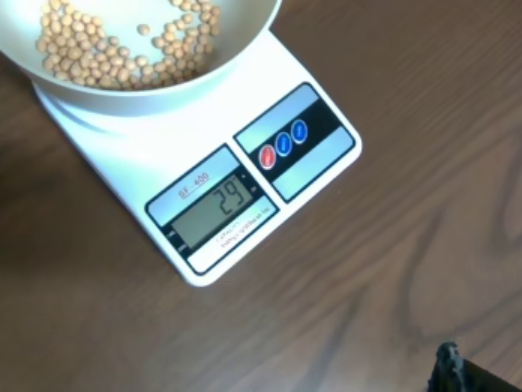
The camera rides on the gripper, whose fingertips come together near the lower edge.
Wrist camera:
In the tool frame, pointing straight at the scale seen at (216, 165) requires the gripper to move down.
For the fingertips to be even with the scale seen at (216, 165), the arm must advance 21.5 centimeters.
